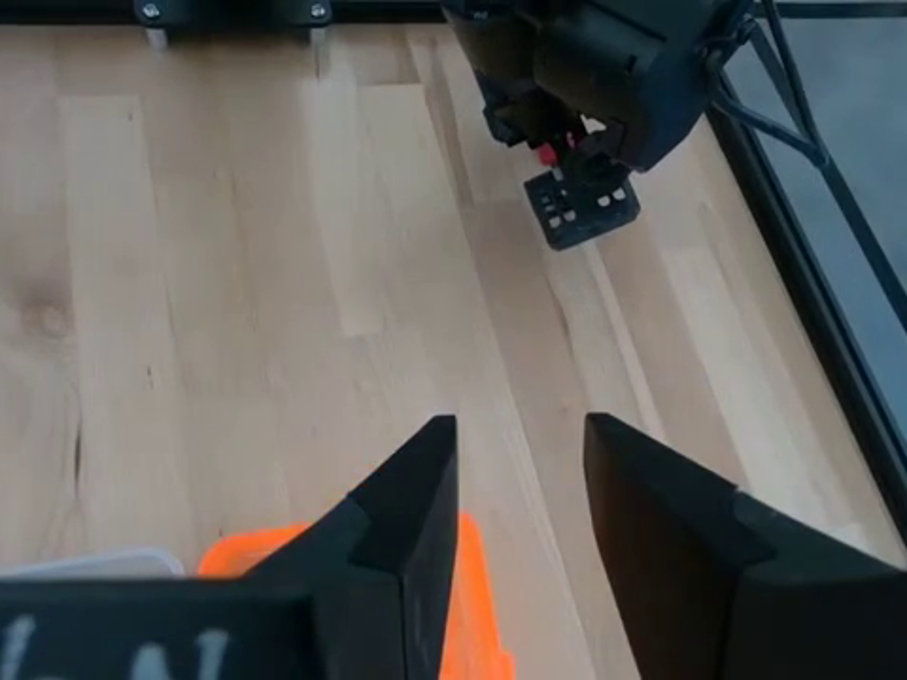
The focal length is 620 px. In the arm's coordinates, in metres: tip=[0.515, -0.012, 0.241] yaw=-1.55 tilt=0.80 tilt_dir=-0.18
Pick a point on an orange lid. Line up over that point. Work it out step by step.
Orange lid: at (467, 639)
Going straight down, the gripper lands at: (394, 560)
Offset right in the picture ≈ 0.038 m
Offset up in the picture ≈ -0.039 m
Picture right, in the arm's axes = (cos(yaw), sin(yaw)) = (cos(-1.55), sin(-1.55)) = (0.021, -1.000)
Picture up, in the arm's axes = (-sin(yaw), cos(yaw)) = (1.000, 0.021)
Move = offset right × picture right + offset up × picture up = 0.038 × (0.021, -1.000) + (-0.039) × (1.000, 0.021) = (-0.038, -0.039) m
Goal = tip + move = (0.515, -0.012) + (-0.038, -0.039) = (0.477, -0.051) m
Length of the move = √((-0.038)² + (-0.039)²) = 0.054 m
Lined up to begin with (within 0.02 m)? 0.054 ≥ 0.02, so no
